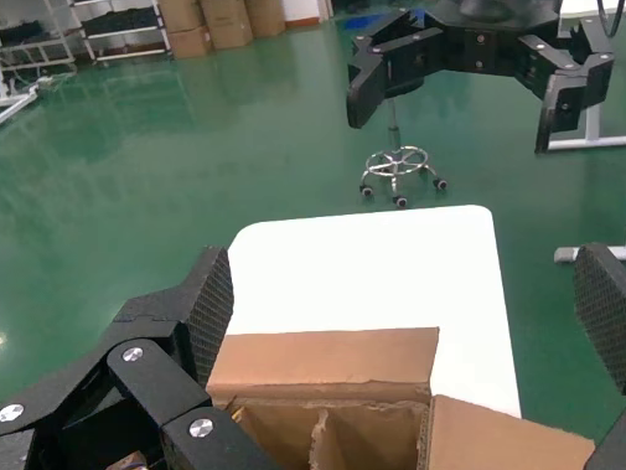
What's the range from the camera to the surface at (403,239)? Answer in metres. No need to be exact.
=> 1.08
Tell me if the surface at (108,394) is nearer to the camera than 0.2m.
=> Yes.
